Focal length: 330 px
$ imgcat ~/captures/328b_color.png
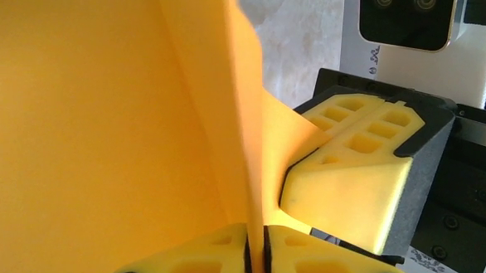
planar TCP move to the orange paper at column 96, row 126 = left by 7.5 centimetres and up by 0.3 centimetres
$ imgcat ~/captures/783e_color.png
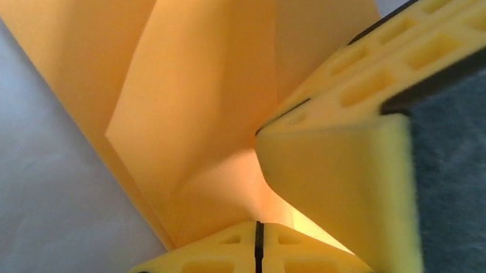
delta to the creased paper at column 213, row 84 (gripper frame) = left by 1.2 centimetres, up by 4.3 centimetres and forward by 1.2 centimetres
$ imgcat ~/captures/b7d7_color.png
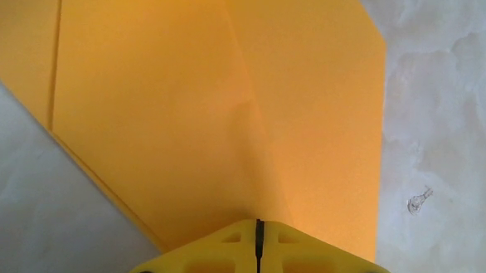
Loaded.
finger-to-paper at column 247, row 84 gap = 4.5 centimetres
